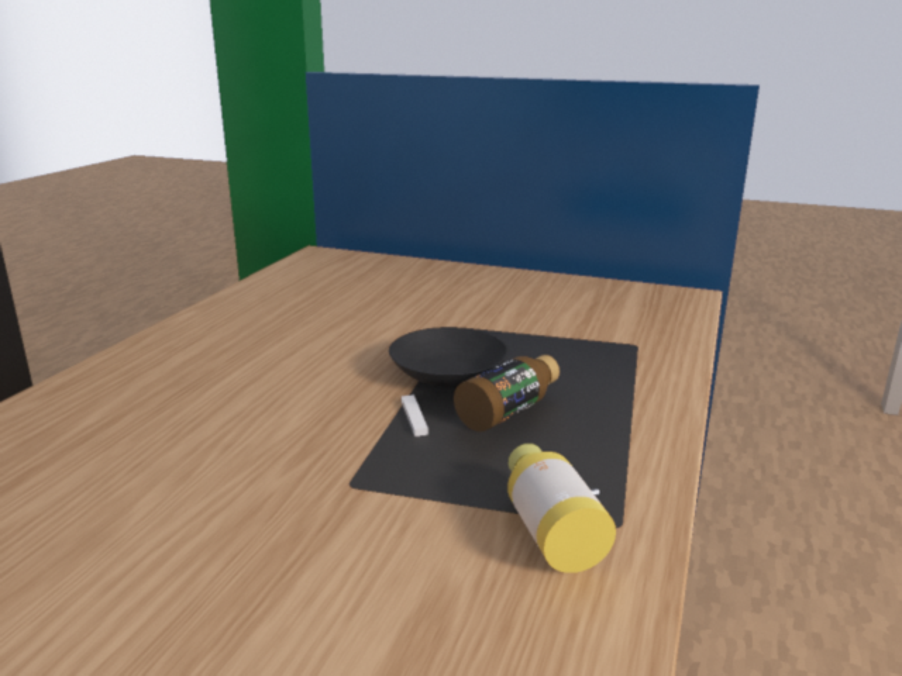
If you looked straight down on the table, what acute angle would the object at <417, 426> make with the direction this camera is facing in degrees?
14
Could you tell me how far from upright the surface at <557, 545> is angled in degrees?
0
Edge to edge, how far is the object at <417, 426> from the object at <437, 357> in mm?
20
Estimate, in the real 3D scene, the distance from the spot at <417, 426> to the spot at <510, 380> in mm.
99
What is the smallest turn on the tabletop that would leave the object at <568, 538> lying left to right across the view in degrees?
75
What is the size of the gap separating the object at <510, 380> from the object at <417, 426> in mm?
33
